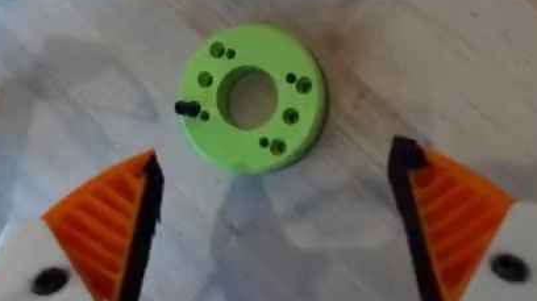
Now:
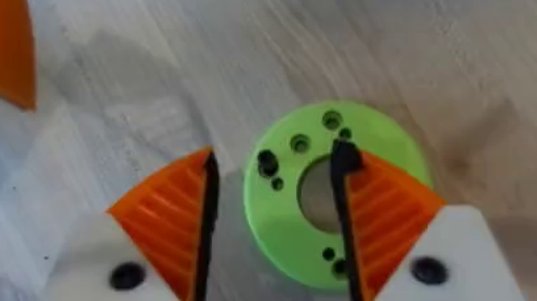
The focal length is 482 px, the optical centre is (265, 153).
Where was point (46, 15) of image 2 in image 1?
[7, 41]
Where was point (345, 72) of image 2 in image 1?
[228, 1]
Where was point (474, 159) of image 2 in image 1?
[343, 31]
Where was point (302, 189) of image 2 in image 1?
[214, 99]
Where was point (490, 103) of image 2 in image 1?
out of view
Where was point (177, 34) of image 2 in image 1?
[99, 20]
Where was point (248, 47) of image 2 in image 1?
[152, 10]
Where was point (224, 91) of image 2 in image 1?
[145, 49]
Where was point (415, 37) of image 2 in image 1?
out of view
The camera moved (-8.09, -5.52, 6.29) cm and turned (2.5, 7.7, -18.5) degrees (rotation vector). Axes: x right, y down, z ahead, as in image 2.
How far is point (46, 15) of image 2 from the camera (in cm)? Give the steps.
In image 1: (7, 41)
Lens distortion: small
Corrected for the turn = (7, 41) rotated by (-2.5, -7.7, 18.5) degrees = (-27, -37)
Shift in x = -27 - 46 = -73 px
Pixels from centre = -27 - 265 = -292 px
Depth = (focal length * move right - pixels from centre * move ahead) / shift = (482 * (-8.09) - (-292) * 6.29) / (-73) = (-3899.38 - (-1836.68)) / (-73) = -2062.7 / (-73) = 28.3 cm
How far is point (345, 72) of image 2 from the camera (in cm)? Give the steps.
In image 1: (228, 1)
Lens distortion: small
Corrected for the turn = (228, 1) rotated by (-2.5, -7.7, 18.5) degrees = (211, 8)
Shift in x = 211 - 345 = -134 px
Pixels from centre = 211 - 265 = -54 px
Depth = (focal length * move right - pixels from centre * move ahead) / shift = (482 * (-8.09) - (-54) * 6.29) / (-134) = (-3899.38 - (-339.66)) / (-134) = -3559.72 / (-134) = 26.6 cm
